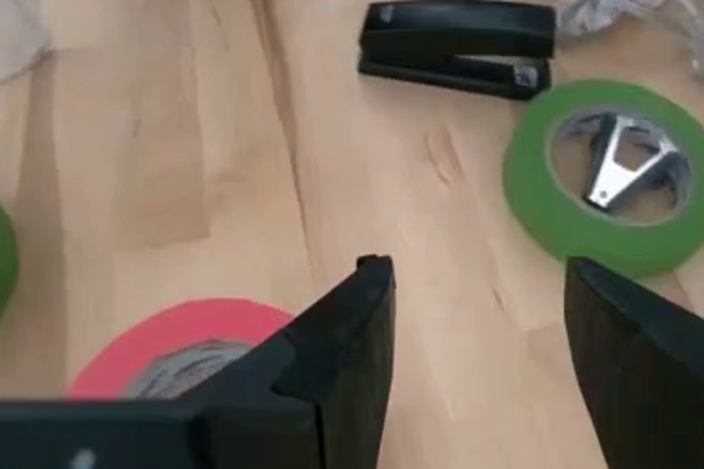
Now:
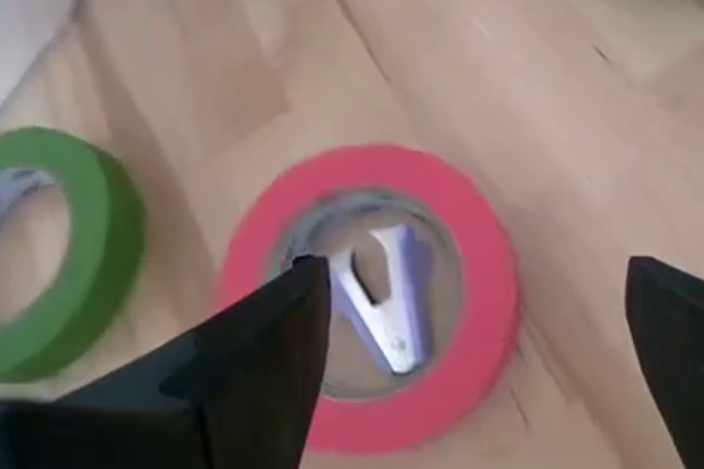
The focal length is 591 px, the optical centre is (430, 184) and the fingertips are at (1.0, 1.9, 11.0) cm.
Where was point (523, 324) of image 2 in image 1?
out of view
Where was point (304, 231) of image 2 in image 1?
[176, 367]
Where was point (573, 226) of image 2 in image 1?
[422, 439]
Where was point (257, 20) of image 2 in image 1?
[209, 145]
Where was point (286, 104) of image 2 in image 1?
[205, 232]
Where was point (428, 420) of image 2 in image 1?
out of view
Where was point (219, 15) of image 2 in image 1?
[175, 126]
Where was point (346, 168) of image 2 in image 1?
[240, 318]
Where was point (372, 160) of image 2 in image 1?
[266, 320]
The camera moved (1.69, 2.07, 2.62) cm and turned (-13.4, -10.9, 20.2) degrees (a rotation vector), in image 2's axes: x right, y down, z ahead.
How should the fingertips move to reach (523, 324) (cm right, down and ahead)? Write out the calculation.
Match in image 1: out of view, so can't triangulate
Depth ~ 23.0 cm
Right of the camera = (x - centre x) * depth / focal length = (523 - 430) * 23.0 / 591 = 3.6 cm
Down from the camera = (y - centre y) * depth / focal length = (324 - 184) * 23.0 / 591 = 5.4 cm
From the fingertips = (right, down, depth) - fingertips = (3.6, 5.4, 23.0) - (1.0, 1.9, 11.0) = (2.6, 3.5, 12.0) cm
If I closed now, would that point be between the fingertips? no
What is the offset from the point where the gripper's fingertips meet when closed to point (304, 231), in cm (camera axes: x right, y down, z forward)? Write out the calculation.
Match in image 1: (176, 367)
Lens distortion: small
Without the rotation = (176, 367) rotated by (13.4, 10.9, -20.2) degrees = (355, 269)
Disparity in x = 355 - 304 = 51 px
Pixels from centre = 355 - 430 = -75 px
Depth = (focal length * move right - pixels from centre * move ahead) / disparity = (591 * 1.69 - (-75) * 2.62) / 51 = (998.79 - (-196.5)) / 51 = 1195.29 / 51 = 23.4 cm
Right of the camera = (x - centre x) * depth / focal length = (304 - 430) * 23.4 / 591 = -5.0 cm
Down from the camera = (y - centre y) * depth / focal length = (231 - 184) * 23.4 / 591 = 1.9 cm
From the fingertips = (right, down, depth) - fingertips = (-5.0, 1.9, 23.4) - (1.0, 1.9, 11.0) = (-6.0, 0.0, 12.4) cm
If I closed now, would that point be between the fingertips? no
